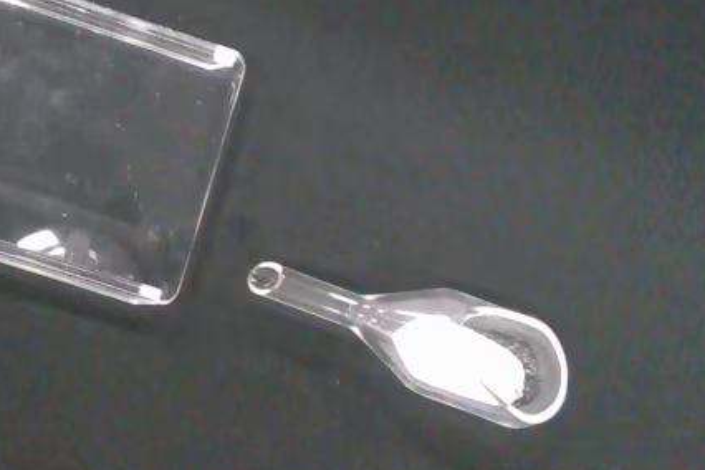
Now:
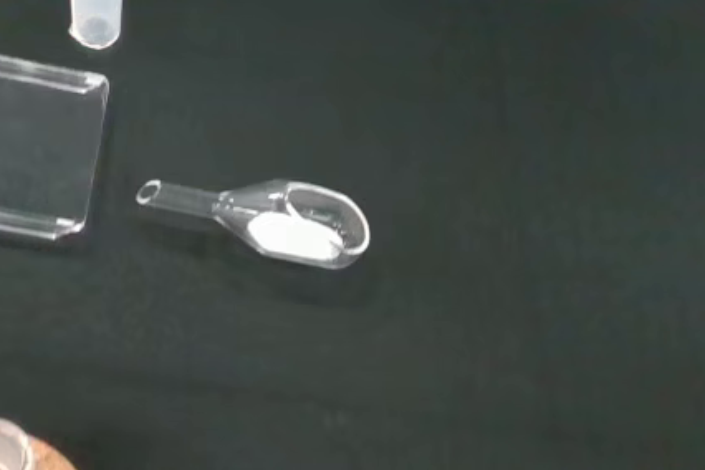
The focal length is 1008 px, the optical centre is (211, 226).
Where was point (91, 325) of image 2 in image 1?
[156, 460]
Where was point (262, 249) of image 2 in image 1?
[409, 380]
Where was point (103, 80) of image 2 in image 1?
[237, 59]
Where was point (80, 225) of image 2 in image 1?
[170, 299]
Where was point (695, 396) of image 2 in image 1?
out of view
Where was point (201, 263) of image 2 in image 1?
[320, 380]
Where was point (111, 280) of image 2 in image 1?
[194, 392]
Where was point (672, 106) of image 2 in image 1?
out of view
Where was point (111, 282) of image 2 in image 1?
[194, 395]
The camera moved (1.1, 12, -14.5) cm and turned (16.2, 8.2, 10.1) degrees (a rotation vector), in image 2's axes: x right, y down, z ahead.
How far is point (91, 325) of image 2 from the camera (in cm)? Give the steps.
Same point in image 1: (156, 460)
Lens distortion: small
Corrected for the turn = (156, 460) rotated by (-16.2, -8.2, -10.1) degrees = (69, 818)
Parallax in y = 818 - 325 = 493 px
Pixels from centre = 818 - 226 = 592 px
Depth = (focal length * move down - pixels from centre * move ahead) / parallax = (1008 * 12 - 592 * (-14.5)) / 493 = (12096 - (-8584)) / 493 = 20680 / 493 = 41.9 cm
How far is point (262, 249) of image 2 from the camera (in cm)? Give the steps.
Same point in image 1: (409, 380)
Lens distortion: small
Corrected for the turn = (409, 380) rotated by (-16.2, -8.2, -10.1) degrees = (324, 658)
Parallax in y = 658 - 249 = 409 px
Pixels from centre = 658 - 226 = 432 px
Depth = (focal length * move down - pixels from centre * move ahead) / parallax = (1008 * 12 - 432 * (-14.5)) / 409 = (12096 - (-6264)) / 409 = 18360 / 409 = 44.9 cm
